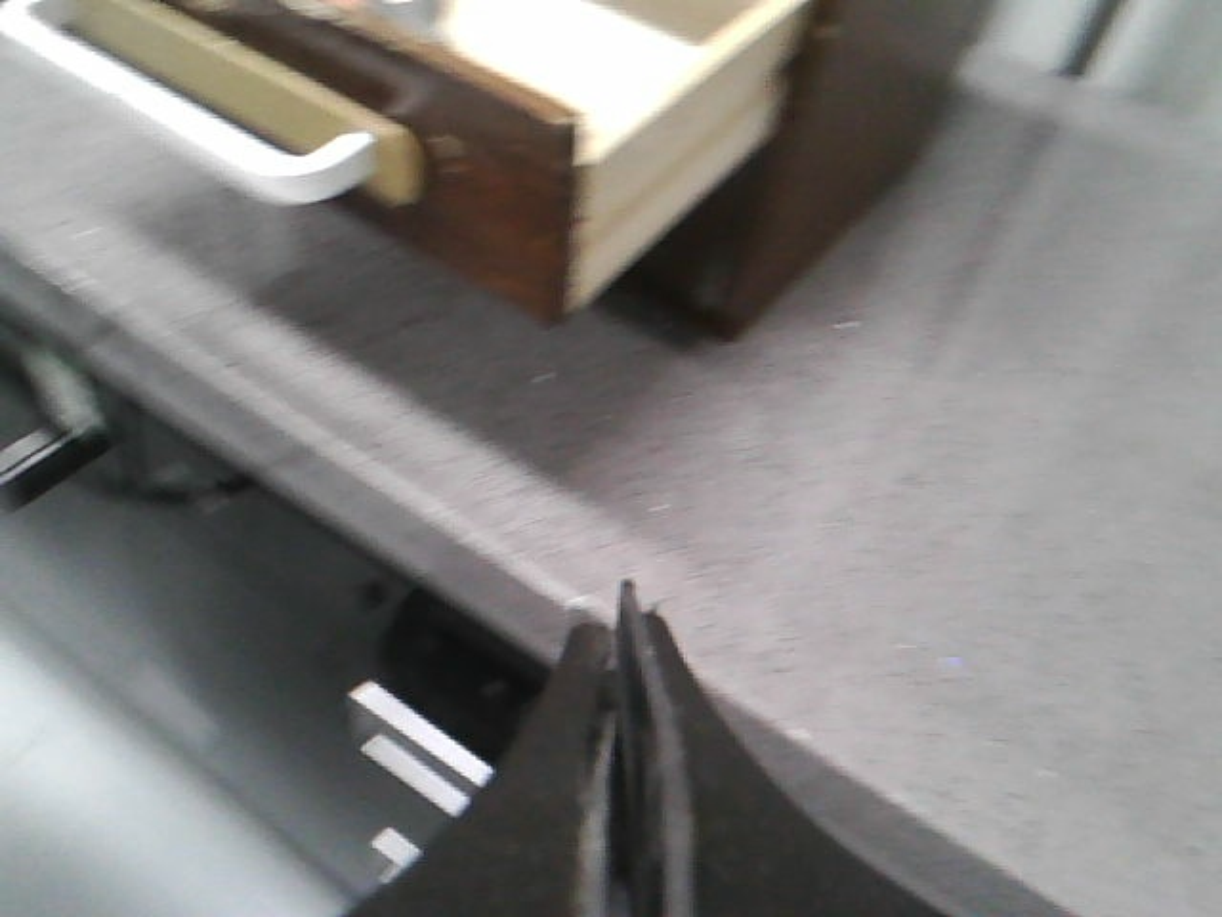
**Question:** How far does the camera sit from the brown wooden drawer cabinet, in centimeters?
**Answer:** 28.5

